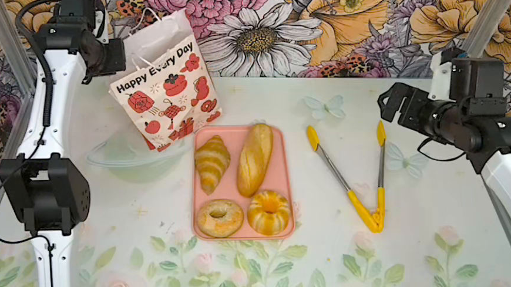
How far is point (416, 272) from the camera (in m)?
0.901
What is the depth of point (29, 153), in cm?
60.0
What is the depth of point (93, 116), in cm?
118.8
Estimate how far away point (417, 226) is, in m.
0.947
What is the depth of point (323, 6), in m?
1.093
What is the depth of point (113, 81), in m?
0.920
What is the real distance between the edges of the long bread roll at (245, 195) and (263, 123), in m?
0.190
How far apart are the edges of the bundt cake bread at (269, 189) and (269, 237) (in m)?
0.100
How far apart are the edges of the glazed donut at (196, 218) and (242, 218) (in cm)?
9.7
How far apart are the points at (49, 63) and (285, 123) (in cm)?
63.7
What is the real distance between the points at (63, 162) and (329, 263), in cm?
58.6
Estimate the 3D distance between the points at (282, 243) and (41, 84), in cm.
57.4
